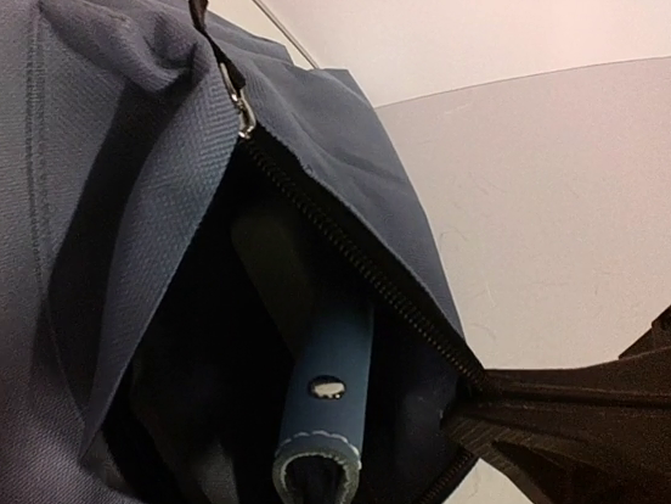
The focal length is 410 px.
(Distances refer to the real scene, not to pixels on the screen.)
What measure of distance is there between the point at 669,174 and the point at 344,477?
2.697 ft

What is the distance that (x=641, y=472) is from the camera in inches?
3.00

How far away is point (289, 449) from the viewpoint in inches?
2.57

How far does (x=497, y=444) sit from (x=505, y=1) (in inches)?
25.04

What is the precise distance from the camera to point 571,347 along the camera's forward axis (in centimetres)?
61.5

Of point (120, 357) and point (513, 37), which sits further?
point (513, 37)

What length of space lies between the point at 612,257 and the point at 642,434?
665 mm

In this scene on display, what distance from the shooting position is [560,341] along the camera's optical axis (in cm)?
62.5

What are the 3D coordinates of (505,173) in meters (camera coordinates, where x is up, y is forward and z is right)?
(0.144, 0.708, 0.311)

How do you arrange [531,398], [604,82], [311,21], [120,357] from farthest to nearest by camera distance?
1. [604,82]
2. [311,21]
3. [531,398]
4. [120,357]

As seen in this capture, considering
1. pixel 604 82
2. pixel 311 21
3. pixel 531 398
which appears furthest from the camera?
pixel 604 82

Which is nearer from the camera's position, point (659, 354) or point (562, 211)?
point (659, 354)

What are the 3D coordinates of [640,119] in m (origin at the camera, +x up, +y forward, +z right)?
(0.252, 0.616, 0.582)

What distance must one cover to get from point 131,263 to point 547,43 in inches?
30.50

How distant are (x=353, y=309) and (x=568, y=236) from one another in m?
0.675

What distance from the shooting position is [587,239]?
2.079 ft

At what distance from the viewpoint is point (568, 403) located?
0.098 meters

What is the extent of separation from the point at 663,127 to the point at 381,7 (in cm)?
57.3

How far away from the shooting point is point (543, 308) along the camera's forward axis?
0.646 metres

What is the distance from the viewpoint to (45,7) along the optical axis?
0.244 ft

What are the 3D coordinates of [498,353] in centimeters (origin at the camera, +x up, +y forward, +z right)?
(-17.3, 66.3, 28.3)

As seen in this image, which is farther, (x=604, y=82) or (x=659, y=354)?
(x=604, y=82)

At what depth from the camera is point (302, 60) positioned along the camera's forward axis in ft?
1.820
